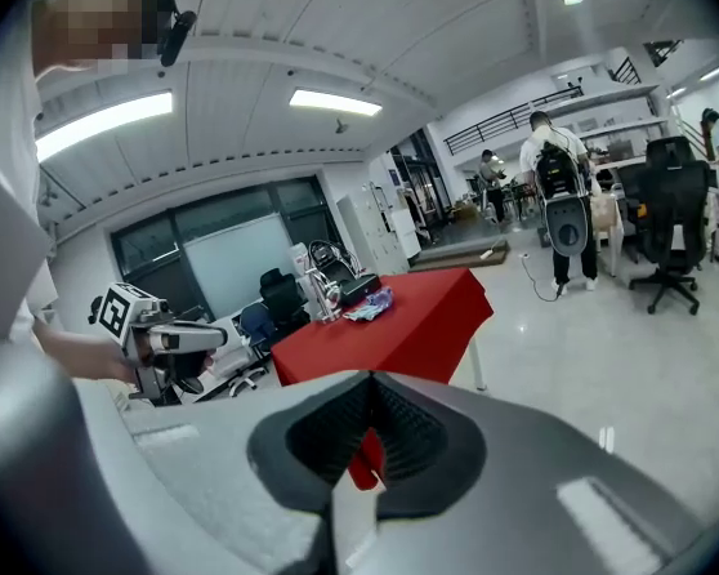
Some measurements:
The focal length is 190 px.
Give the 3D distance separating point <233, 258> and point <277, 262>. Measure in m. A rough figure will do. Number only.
0.7
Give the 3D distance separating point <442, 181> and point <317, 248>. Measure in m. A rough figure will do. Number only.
5.5
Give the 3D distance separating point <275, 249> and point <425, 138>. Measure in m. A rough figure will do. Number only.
6.1
